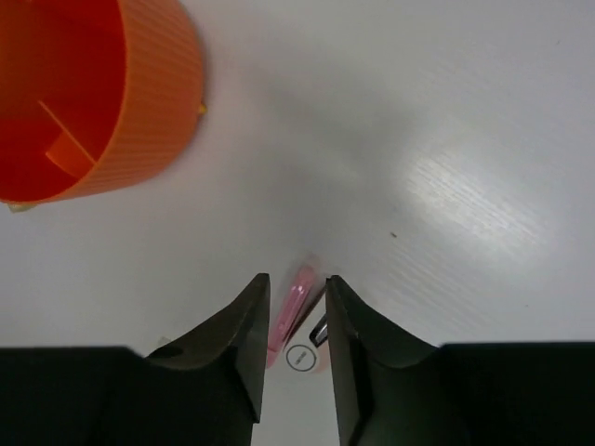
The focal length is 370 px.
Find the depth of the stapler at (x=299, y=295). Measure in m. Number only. 0.257
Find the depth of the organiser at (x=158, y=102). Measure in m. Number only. 0.190
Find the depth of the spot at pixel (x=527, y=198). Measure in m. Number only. 0.230
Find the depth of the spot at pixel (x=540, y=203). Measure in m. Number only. 0.230
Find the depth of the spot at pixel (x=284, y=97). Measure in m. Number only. 0.249
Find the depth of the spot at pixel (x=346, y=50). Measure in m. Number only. 0.236
